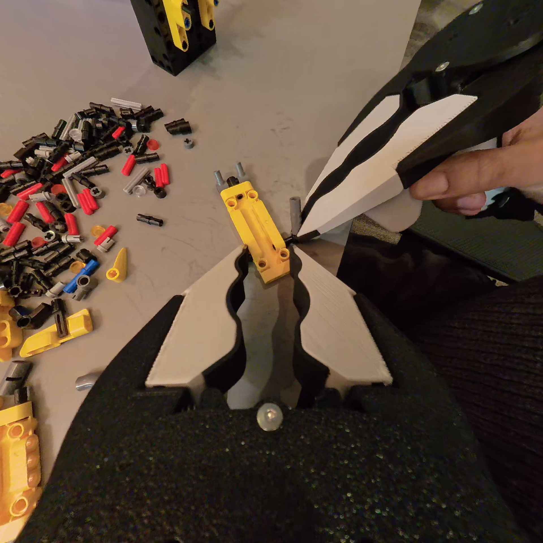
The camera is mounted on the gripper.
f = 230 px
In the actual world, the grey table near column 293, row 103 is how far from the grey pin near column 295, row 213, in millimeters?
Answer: ~114 mm
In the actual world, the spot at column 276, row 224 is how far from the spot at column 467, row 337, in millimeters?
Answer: ~148 mm
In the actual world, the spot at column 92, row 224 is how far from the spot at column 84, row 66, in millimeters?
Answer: ~145 mm
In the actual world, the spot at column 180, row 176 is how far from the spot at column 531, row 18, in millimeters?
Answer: ~192 mm
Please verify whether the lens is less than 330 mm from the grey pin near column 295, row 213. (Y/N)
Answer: Y
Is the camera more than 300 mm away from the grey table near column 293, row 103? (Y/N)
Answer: N
